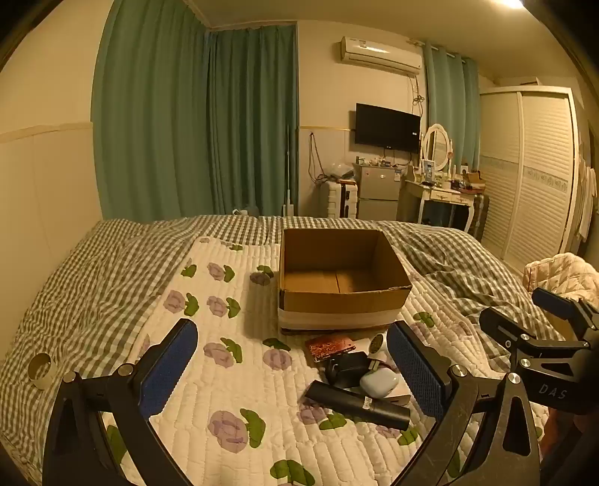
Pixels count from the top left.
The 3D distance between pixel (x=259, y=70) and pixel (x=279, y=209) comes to 1.6 m.
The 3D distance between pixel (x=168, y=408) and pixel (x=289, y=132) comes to 2.4 m.
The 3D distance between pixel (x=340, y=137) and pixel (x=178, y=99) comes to 1.6 m.
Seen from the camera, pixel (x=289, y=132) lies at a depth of 2.1 m.
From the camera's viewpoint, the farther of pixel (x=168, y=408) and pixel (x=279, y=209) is pixel (x=279, y=209).
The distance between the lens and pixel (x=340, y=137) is 2.1 m.
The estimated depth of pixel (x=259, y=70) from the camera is 1.8 m.
